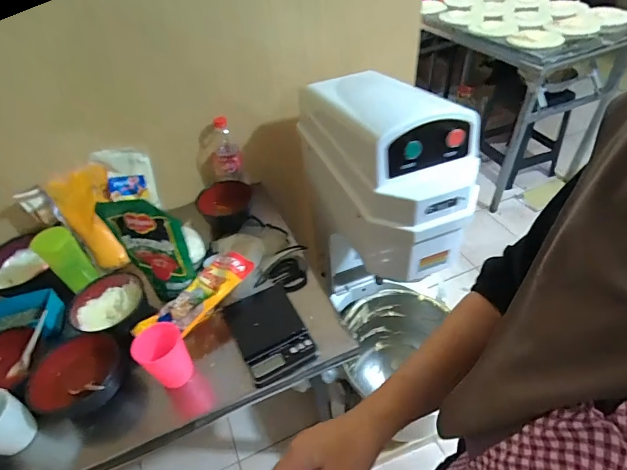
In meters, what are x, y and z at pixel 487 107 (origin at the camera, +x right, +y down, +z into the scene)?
(1.031, -0.757, 2.191)

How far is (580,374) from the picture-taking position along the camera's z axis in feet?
0.589

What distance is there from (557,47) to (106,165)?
5.367 feet

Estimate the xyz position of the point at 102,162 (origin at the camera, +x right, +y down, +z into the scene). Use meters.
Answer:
(-0.530, -0.181, 0.928)

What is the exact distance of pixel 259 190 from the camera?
3.581 feet

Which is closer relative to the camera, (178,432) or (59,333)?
(178,432)

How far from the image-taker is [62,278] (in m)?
0.791

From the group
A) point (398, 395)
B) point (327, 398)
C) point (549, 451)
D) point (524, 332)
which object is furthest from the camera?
point (327, 398)

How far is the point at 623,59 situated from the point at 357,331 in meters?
1.760

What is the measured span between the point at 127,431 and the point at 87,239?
0.449 meters

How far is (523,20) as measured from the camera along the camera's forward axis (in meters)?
1.705

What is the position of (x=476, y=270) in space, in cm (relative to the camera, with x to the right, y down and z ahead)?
(74.8, 16.2, 169.2)

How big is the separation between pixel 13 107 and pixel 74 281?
1.636 ft

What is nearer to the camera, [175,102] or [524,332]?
[524,332]

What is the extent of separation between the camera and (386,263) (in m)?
0.859

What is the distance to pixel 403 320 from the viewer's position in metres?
1.219

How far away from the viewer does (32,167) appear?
1022 millimetres

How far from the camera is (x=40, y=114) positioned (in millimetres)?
956

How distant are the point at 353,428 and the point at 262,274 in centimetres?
51.6

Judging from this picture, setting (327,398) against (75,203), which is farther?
(327,398)

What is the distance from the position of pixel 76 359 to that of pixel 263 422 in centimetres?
75.6

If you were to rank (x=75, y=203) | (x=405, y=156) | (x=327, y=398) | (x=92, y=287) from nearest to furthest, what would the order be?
(x=405, y=156)
(x=92, y=287)
(x=75, y=203)
(x=327, y=398)

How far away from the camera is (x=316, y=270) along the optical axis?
1.253m
